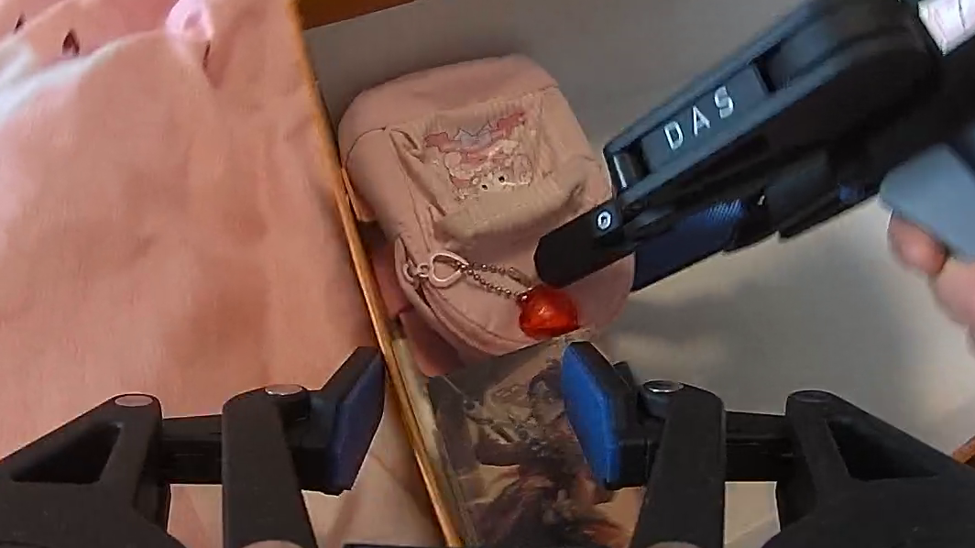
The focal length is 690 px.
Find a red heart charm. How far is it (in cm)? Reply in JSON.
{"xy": [546, 313], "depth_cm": 22.9}
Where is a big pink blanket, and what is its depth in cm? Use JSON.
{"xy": [72, 198], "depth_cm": 20.8}
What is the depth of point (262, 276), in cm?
26.8
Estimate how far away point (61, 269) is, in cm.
18.9
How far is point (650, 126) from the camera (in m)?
0.162
